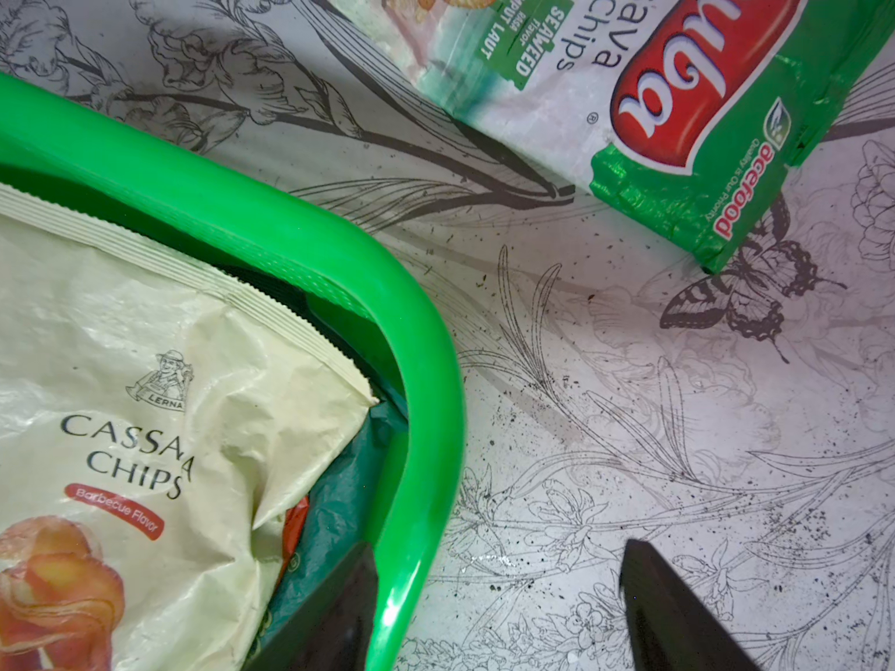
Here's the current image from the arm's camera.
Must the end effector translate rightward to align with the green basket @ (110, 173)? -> no
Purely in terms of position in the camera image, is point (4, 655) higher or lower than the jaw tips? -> lower
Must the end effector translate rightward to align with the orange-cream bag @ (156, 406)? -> no
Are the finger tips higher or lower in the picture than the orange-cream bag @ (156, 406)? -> lower
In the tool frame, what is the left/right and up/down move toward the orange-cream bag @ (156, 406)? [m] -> left by 0.168 m / down by 0.022 m
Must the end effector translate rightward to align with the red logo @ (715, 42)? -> yes
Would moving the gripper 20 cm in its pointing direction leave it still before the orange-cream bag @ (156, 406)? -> no
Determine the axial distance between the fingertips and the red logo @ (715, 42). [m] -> 0.159 m
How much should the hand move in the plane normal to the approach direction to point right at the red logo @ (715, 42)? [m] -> right by 0.097 m / up by 0.123 m
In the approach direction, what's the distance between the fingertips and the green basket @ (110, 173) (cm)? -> 7.5 cm
